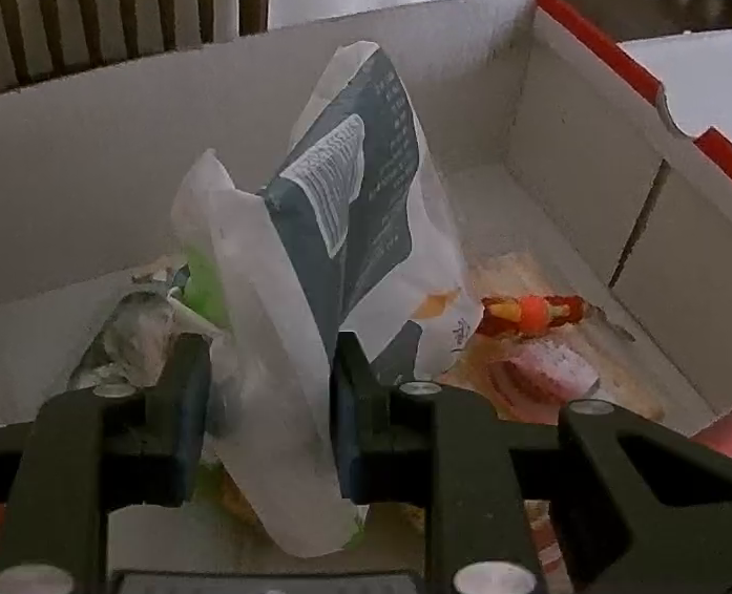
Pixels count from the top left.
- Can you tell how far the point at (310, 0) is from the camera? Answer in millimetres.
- The point at (310, 0) sits about 1166 mm away.
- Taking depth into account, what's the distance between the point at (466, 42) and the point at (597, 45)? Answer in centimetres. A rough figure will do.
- About 6 cm, straight-line.
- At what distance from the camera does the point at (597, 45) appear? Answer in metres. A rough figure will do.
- I'd estimate 0.33 m.
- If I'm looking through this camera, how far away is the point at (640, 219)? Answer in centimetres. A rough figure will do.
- Roughly 34 cm from the viewpoint.
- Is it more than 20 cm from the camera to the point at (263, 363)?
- no
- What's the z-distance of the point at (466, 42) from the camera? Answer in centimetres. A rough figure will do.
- Approximately 35 cm.
